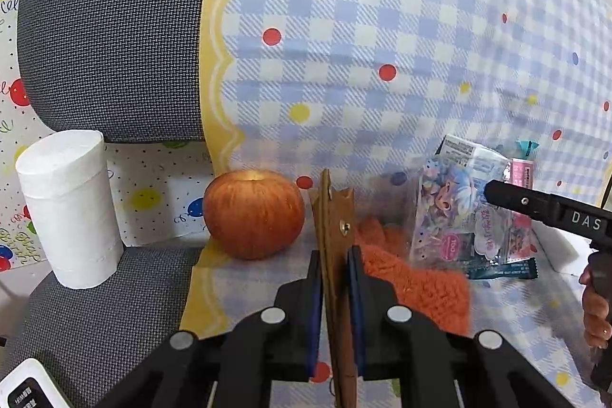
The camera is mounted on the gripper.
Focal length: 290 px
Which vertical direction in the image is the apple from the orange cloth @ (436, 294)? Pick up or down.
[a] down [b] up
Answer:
b
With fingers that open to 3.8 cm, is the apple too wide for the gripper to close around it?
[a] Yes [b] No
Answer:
a
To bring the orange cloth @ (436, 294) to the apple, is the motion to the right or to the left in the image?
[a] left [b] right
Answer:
a
